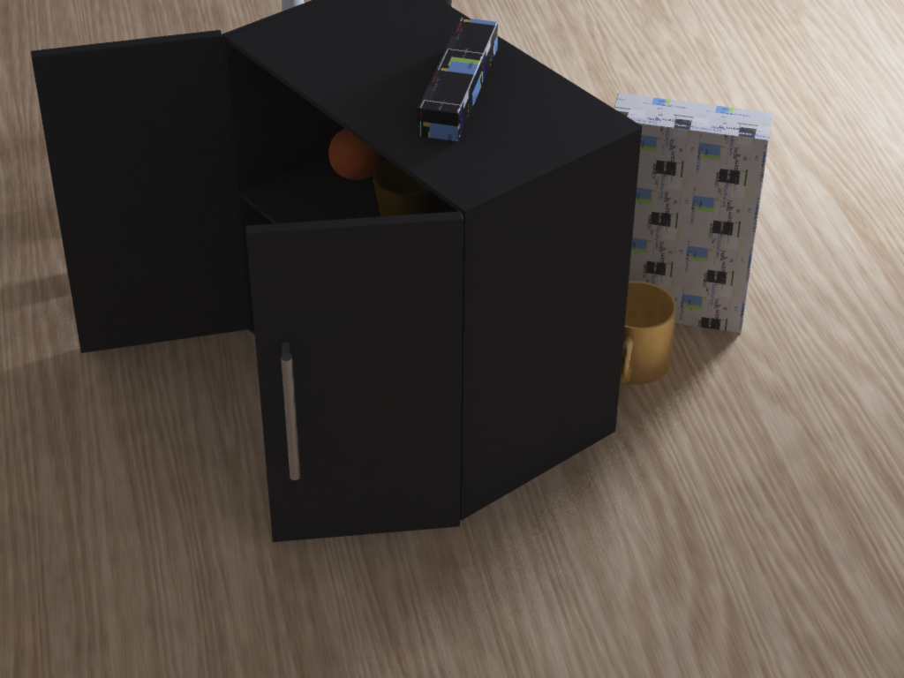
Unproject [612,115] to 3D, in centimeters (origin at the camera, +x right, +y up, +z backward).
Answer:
(16.2, 22.6, -181.1)

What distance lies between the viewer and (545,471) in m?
2.007

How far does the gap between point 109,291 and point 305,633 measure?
0.521m

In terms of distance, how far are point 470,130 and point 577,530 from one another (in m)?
0.457

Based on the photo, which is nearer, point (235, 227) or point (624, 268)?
point (624, 268)

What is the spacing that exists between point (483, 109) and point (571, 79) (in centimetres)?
85.1

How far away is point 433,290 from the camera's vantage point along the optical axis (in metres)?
1.724

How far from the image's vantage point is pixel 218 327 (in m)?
2.179

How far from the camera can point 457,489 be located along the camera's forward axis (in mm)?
1901

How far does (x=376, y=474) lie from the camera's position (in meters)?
1.872

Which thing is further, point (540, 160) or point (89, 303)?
point (89, 303)

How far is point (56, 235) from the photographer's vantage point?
92.20 inches

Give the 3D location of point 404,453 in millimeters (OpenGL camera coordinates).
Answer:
(-49, -119, -1858)

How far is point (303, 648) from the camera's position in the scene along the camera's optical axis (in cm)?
181.0

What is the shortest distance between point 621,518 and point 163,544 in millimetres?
495

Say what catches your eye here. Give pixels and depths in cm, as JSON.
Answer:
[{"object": "mug", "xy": [650, 342], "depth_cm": 208.1}]

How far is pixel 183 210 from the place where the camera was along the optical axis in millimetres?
2059

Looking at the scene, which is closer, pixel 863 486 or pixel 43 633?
pixel 43 633
